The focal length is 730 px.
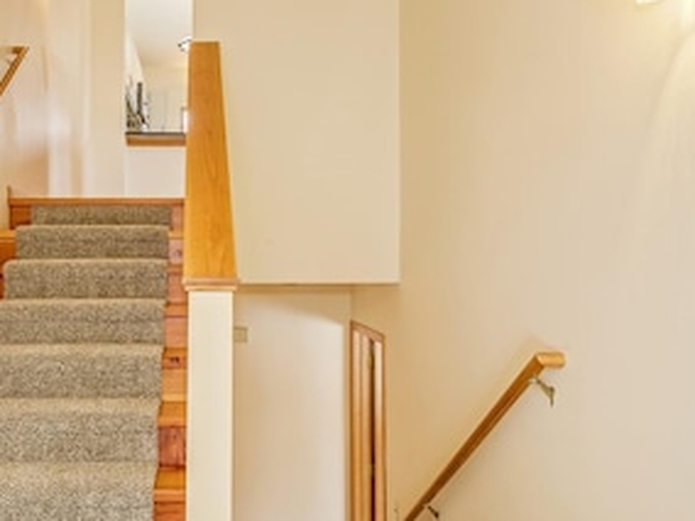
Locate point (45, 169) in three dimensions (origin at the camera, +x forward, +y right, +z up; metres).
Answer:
(4.57, -2.00, 0.60)

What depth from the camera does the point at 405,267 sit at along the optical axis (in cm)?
378

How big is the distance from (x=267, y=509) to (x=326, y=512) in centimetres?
41

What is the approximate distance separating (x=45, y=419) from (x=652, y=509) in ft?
5.93

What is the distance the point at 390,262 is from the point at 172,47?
339 inches

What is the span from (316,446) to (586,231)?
3.41 metres

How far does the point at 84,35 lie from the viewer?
6221mm

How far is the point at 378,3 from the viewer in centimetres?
374

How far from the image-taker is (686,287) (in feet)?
5.74

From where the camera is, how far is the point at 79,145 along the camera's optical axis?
19.1 ft

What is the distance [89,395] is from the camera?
264cm

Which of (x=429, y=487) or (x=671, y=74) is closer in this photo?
(x=671, y=74)

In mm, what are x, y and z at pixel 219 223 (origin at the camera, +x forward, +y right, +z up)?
(2001, -363, 101)

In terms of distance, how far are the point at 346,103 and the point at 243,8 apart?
2.30ft

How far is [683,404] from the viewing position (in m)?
1.76

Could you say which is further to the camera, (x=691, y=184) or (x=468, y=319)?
(x=468, y=319)

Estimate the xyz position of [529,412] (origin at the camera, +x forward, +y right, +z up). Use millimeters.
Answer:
(2471, 555, -483)

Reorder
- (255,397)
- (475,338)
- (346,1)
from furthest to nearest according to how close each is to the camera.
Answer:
(255,397), (346,1), (475,338)

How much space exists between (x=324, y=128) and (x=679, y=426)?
2369 mm

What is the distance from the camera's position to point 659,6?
6.08ft

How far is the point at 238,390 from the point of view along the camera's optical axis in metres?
5.09

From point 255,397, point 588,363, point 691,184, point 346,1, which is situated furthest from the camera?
point 255,397
